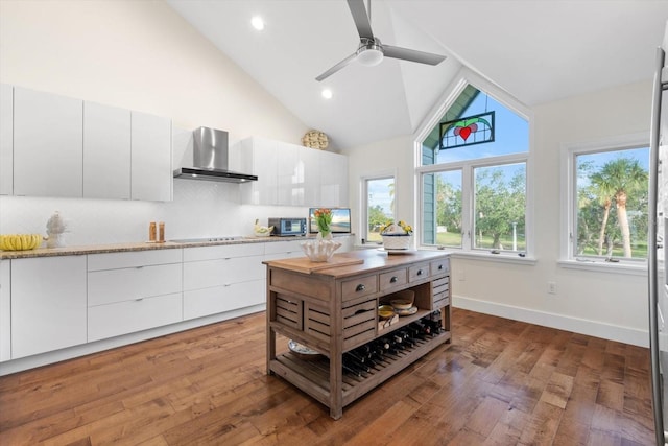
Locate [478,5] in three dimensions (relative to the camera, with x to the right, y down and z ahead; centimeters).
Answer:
(125, -187, 261)

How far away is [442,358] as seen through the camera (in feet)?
8.35

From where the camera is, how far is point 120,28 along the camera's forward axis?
135 inches

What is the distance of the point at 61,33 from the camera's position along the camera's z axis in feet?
10.1

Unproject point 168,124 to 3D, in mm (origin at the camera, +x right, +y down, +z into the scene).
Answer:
(-1865, -1106, 3410)

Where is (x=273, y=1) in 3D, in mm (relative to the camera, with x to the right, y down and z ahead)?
(-677, -2497, 3414)

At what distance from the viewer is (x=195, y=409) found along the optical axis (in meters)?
1.89

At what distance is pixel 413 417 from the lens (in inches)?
71.1

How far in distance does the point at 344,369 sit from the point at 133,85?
12.5 feet

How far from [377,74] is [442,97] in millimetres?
1034

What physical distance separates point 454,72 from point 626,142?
6.70 ft

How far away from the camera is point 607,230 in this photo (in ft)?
10.1

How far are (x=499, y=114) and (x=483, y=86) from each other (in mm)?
409

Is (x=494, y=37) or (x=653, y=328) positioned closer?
(x=653, y=328)

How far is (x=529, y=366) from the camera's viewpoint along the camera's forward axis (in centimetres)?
242

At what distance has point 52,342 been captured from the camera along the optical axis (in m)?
2.47

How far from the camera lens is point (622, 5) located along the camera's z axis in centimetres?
226

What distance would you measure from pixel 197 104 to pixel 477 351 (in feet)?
14.2

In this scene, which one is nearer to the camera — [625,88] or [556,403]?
[556,403]

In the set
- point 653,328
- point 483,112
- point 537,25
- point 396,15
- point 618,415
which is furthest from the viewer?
point 483,112

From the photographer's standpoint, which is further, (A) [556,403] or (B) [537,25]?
(B) [537,25]

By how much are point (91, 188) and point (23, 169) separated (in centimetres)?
48

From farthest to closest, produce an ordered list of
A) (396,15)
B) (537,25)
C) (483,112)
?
1. (483,112)
2. (396,15)
3. (537,25)
